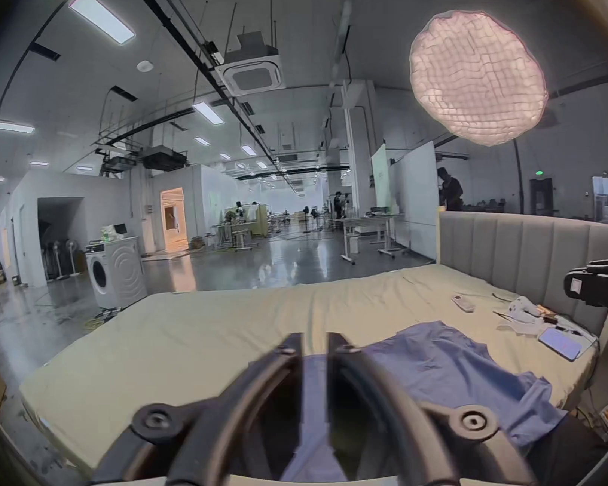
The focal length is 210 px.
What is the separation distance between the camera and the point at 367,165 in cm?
586.5

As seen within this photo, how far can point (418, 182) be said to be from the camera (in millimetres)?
3056

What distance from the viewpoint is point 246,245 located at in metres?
6.082

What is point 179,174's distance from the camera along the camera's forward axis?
21.121 ft

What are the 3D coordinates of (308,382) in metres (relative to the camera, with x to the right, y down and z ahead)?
(0.008, 0.346, 0.456)

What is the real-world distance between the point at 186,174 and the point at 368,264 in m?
6.570

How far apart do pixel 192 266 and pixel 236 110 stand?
3929mm

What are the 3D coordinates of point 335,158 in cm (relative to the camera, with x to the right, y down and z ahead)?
(112.8, -308.7, 734.8)

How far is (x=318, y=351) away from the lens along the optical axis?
1.939 ft

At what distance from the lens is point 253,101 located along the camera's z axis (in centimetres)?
619.1

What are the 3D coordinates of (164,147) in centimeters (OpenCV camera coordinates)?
(-439.8, -298.7, 536.4)

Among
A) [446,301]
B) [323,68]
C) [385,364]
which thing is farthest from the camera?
[323,68]

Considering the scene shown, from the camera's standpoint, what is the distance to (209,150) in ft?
22.810

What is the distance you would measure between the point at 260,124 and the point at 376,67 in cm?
469.9

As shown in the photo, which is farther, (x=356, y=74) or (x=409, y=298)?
(x=356, y=74)

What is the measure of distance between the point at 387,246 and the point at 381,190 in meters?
1.235

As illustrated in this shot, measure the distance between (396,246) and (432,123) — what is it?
18.777 ft

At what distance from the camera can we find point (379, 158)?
13.677ft

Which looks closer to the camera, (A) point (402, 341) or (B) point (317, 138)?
(A) point (402, 341)

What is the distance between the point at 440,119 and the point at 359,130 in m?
5.422

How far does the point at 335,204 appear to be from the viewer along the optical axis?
7.140 m

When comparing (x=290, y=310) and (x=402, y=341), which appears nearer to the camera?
(x=402, y=341)

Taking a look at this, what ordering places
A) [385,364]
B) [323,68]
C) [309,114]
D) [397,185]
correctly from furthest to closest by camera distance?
[309,114] → [323,68] → [397,185] → [385,364]
